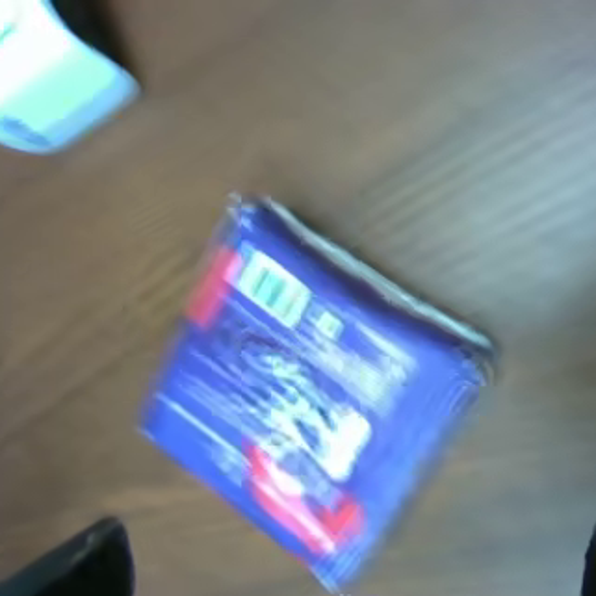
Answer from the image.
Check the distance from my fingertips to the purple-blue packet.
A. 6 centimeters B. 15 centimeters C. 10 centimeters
B
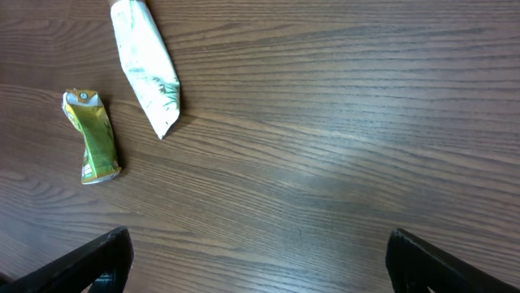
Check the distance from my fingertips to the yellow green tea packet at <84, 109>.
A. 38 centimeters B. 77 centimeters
A
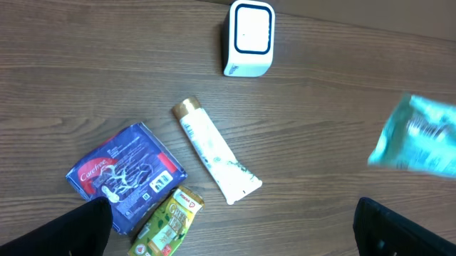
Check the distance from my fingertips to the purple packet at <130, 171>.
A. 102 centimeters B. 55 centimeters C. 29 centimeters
C
